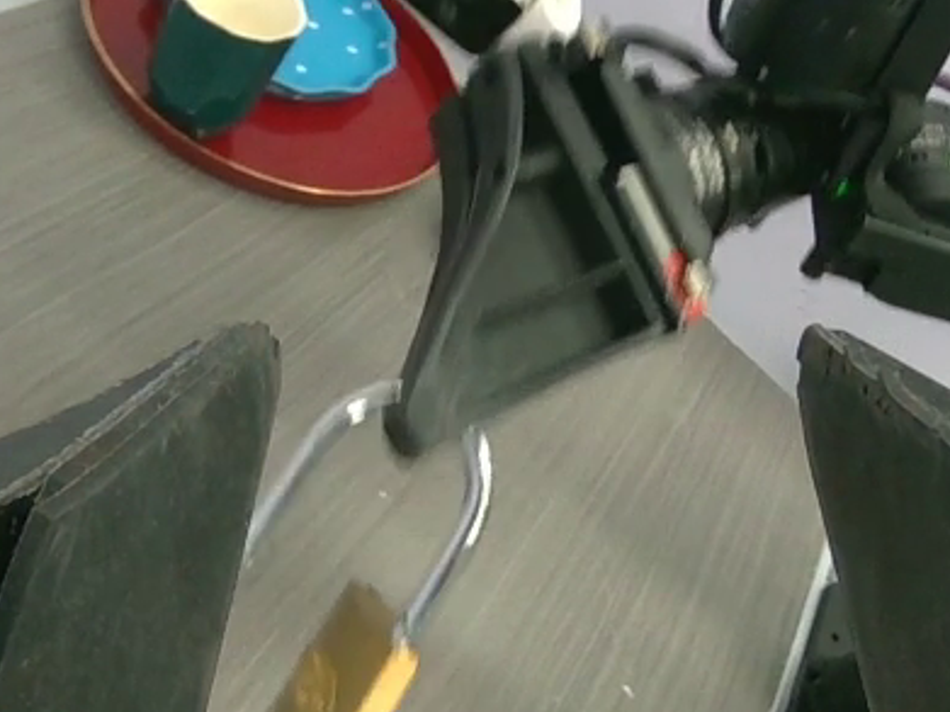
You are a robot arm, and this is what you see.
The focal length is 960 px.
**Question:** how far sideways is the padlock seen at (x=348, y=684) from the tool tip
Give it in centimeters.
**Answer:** left by 5.1

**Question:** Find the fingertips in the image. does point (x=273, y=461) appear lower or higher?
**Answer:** lower

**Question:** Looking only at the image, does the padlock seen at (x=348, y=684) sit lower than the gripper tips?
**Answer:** yes

